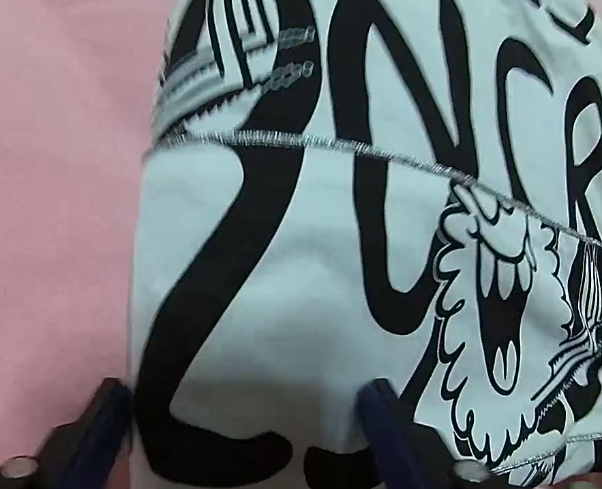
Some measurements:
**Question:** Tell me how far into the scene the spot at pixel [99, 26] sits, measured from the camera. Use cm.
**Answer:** 18.9 centimeters.

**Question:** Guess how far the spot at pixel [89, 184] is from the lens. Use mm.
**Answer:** 171 millimeters.

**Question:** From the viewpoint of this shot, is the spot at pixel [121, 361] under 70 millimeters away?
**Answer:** No.

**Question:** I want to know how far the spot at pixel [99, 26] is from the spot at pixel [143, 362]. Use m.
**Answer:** 0.188 meters.

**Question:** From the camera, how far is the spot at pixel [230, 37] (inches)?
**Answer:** 4.4 inches.

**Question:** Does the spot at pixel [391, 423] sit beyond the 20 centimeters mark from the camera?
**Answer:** No.

